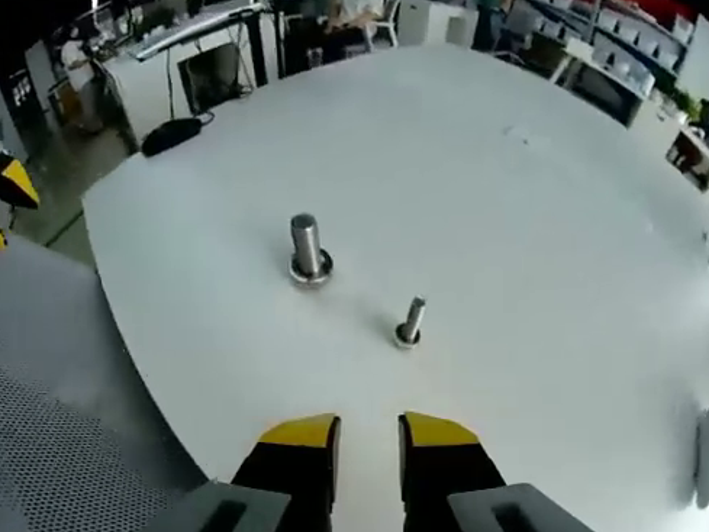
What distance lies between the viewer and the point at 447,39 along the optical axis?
284.5 centimetres

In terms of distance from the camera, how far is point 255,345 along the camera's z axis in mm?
226

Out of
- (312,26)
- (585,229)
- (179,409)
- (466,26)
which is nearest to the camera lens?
(179,409)

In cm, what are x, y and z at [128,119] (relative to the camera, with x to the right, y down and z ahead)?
(-148.2, -98.5, 143.7)

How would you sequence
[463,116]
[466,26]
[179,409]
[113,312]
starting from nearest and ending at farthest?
[179,409], [113,312], [463,116], [466,26]

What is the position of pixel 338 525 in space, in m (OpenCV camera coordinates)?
(-0.011, 0.170, 0.148)

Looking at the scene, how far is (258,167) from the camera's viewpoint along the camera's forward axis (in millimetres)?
363

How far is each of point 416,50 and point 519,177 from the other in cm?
67.3

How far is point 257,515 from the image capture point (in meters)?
0.049

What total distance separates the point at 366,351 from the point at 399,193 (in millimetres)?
184

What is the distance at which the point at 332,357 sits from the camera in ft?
0.728

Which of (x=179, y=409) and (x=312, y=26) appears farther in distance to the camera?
(x=312, y=26)

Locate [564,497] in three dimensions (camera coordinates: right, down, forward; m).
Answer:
(0.164, 0.178, 0.143)

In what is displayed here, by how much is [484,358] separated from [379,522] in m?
0.147

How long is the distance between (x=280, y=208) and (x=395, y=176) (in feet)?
0.452

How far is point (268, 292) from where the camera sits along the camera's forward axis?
0.255 meters

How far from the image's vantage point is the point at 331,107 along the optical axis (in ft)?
1.525

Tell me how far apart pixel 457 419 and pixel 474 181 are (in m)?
0.277

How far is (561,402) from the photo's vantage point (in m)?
0.192

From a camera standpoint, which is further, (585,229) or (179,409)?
(585,229)

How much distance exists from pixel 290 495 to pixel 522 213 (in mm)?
357

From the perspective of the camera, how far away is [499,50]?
3470 millimetres
